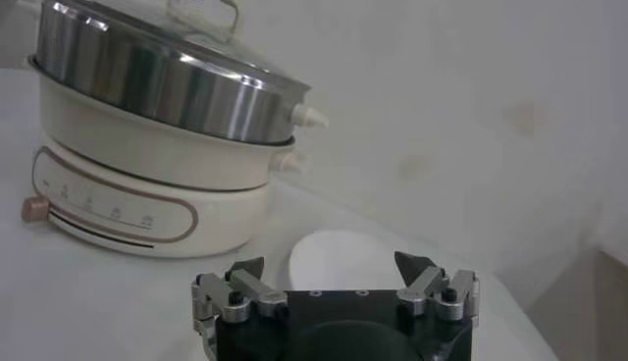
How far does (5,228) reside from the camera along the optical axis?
12.20 inches

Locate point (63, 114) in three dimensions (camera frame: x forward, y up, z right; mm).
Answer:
(278, 63, -220)

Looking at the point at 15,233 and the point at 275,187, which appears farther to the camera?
the point at 275,187

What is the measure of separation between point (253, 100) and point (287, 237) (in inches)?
9.82

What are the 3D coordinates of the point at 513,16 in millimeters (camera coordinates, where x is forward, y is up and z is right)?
(604, 321, 373)

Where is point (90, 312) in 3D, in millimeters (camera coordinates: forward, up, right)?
(261, -103, -185)

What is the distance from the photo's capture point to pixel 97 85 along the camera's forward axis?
26.1cm

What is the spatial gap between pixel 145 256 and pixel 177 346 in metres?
0.113

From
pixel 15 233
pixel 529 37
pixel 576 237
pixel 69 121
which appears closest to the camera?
pixel 69 121

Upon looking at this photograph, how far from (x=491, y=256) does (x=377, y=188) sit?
0.959 ft

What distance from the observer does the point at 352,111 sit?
2.283ft

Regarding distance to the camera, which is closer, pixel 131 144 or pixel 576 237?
pixel 131 144

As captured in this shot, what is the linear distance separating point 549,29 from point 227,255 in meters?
0.694

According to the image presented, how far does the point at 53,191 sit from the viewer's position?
300mm

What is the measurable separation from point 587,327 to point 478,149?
47.1 cm

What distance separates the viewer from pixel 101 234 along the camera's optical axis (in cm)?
30.9

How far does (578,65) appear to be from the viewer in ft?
1.979

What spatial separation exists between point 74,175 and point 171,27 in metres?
0.159

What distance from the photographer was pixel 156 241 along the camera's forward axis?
324mm

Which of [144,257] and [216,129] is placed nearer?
[216,129]

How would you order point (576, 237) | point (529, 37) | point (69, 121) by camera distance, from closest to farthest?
point (69, 121) < point (529, 37) < point (576, 237)

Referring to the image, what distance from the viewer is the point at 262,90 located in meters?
0.312

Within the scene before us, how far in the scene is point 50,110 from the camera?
0.939 feet
